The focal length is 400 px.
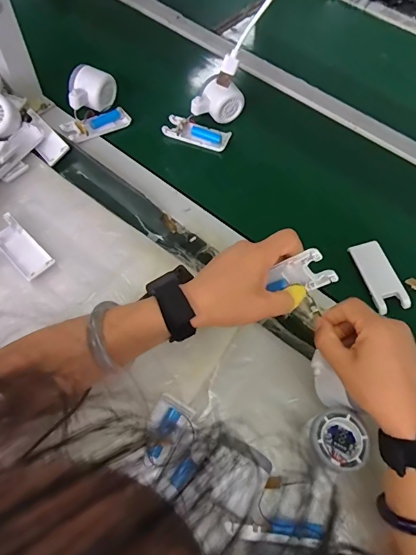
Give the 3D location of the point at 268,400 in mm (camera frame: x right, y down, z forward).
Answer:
(73, 149, 485)

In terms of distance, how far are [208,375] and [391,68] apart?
708mm

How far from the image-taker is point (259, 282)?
348mm

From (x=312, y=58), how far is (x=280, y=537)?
779mm

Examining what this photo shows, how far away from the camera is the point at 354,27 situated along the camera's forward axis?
82.0 cm

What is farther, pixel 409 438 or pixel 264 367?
pixel 264 367

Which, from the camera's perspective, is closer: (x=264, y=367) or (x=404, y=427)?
(x=404, y=427)

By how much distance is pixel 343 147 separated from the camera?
0.735 meters

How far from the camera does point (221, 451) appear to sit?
38.9 centimetres

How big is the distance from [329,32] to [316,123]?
0.242m

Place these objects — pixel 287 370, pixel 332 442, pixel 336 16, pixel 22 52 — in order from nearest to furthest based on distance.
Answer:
1. pixel 332 442
2. pixel 287 370
3. pixel 22 52
4. pixel 336 16

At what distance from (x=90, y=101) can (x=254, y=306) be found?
1.482 ft

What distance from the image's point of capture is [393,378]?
0.335m

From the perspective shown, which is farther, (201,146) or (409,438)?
(201,146)

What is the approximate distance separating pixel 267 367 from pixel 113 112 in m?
0.458

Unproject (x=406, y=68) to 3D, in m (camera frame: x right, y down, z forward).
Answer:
(0.385, -0.405, 0.774)

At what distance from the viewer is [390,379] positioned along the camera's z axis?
33.6 centimetres

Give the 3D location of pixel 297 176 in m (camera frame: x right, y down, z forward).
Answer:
(0.176, -0.199, 0.785)

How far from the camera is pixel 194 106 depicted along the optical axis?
2.036ft

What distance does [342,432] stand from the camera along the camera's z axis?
0.381m

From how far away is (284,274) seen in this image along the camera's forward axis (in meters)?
0.385

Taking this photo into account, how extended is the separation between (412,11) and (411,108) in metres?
0.282

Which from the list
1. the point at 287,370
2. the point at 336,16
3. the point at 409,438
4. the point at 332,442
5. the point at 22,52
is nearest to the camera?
the point at 409,438
